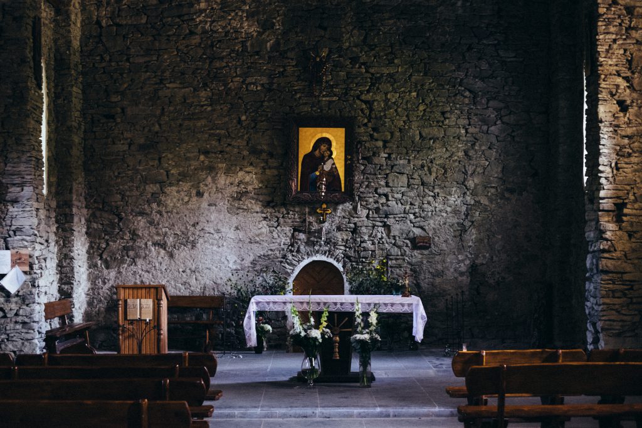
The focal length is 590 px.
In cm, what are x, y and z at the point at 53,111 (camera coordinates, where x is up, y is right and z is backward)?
(150, -393, -868)

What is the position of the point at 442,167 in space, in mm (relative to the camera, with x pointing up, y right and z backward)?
(721, 1860, -9062)

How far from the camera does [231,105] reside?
909cm

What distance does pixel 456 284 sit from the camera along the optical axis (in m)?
8.95

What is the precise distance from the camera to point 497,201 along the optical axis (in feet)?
29.6

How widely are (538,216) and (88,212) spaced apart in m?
6.86

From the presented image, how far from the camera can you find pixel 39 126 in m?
8.05

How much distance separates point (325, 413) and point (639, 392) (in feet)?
8.51

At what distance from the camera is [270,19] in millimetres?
9109

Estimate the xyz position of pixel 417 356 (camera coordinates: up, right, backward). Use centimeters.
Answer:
(-196, 132, -809)

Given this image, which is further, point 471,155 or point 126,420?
point 471,155

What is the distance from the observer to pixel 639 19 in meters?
7.20

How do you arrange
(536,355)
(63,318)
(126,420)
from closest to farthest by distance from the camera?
(126,420) < (536,355) < (63,318)

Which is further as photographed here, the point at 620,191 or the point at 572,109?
the point at 572,109

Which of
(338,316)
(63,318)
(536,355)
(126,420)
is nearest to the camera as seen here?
(126,420)

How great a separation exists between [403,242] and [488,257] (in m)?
1.30

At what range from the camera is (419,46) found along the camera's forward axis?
9.11 m

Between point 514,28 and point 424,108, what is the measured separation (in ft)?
6.06

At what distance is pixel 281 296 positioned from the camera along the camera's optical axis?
7.09 m

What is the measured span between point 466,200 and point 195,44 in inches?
189

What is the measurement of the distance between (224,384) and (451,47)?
602 centimetres

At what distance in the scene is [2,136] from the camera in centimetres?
780

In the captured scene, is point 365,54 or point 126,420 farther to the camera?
point 365,54
